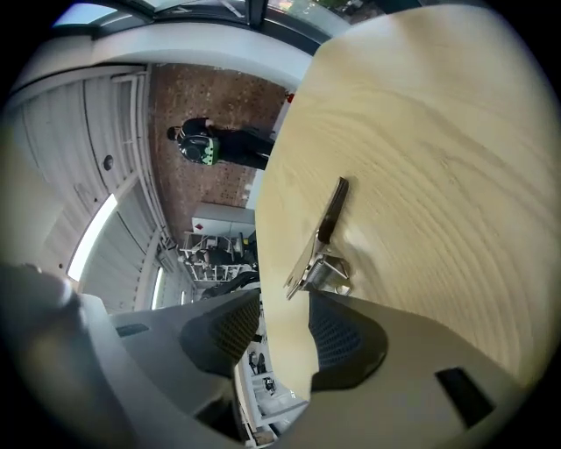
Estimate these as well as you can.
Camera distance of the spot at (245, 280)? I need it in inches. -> ~53.5 inches
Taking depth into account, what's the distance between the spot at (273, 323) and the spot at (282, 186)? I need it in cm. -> ~32.4 centimetres
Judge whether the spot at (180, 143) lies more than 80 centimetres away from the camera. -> Yep
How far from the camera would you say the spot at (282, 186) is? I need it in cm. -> ~30.3 centimetres
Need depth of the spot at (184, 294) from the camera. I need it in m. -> ~4.415 metres
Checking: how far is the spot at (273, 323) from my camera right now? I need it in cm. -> ~27.0 centimetres
